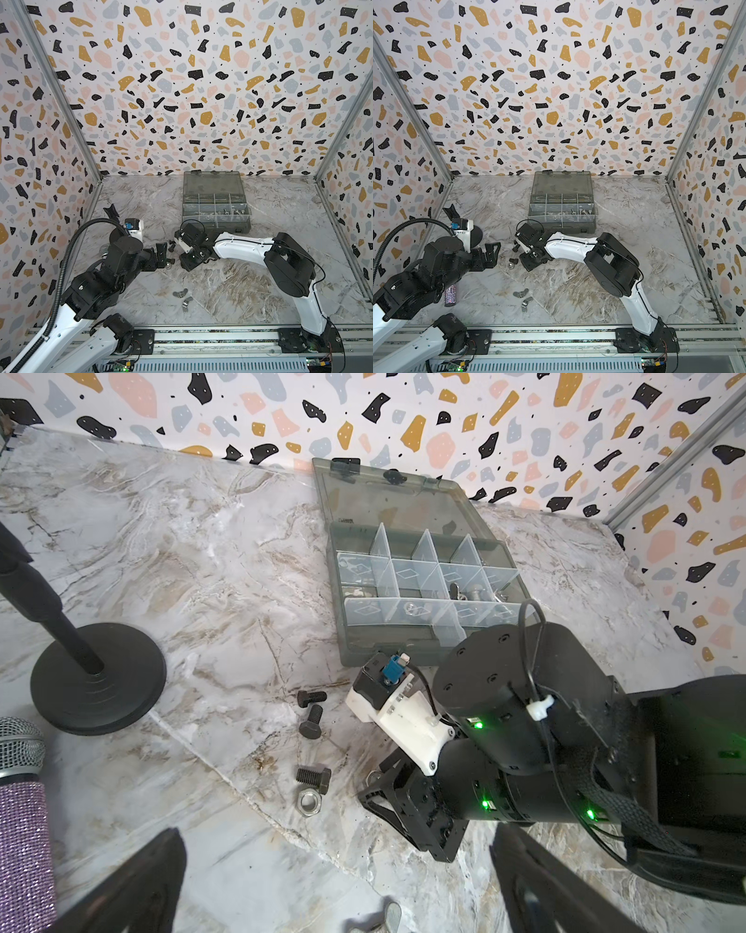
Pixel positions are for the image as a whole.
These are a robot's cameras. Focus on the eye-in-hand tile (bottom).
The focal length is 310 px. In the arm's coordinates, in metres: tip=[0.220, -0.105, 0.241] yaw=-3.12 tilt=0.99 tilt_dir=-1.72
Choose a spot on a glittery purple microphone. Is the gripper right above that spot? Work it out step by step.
Glittery purple microphone: at (9, 809)
Spot straight below the gripper: (280, 846)
Offset right in the picture ≈ -0.205 m
Offset up in the picture ≈ 0.023 m
Picture right, in the arm's axes = (cos(yaw), sin(yaw)) = (cos(-3.12), sin(-3.12)) = (-1.000, -0.022)
Picture up, in the arm's axes = (-sin(yaw), cos(yaw)) = (0.022, -1.000)
Move = offset right * picture right + offset up * picture up = -0.205 * (-1.000, -0.022) + 0.023 * (0.022, -1.000) = (0.206, -0.018) m
Goal = tip + move = (0.220, -0.105) + (0.206, -0.018) = (0.426, -0.123) m
Length of the move = sqrt(0.206^2 + (-0.018)^2) = 0.207 m
Lined up (within 0.02 m)? 0.207 >= 0.02, so no
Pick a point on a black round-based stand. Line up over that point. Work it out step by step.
Black round-based stand: at (98, 679)
Spot straight below the gripper: (280, 846)
Offset right in the picture ≈ -0.188 m
Offset up in the picture ≈ 0.135 m
Picture right, in the arm's axes = (cos(yaw), sin(yaw)) = (cos(-3.12), sin(-3.12)) = (-1.000, -0.022)
Picture up, in the arm's axes = (-sin(yaw), cos(yaw)) = (0.022, -1.000)
Move = offset right * picture right + offset up * picture up = -0.188 * (-1.000, -0.022) + 0.135 * (0.022, -1.000) = (0.191, -0.131) m
Goal = tip + move = (0.220, -0.105) + (0.191, -0.131) = (0.411, -0.236) m
Length of the move = sqrt(0.191^2 + (-0.131)^2) = 0.232 m
Lined up to begin with (within 0.02 m)? 0.232 >= 0.02, so no
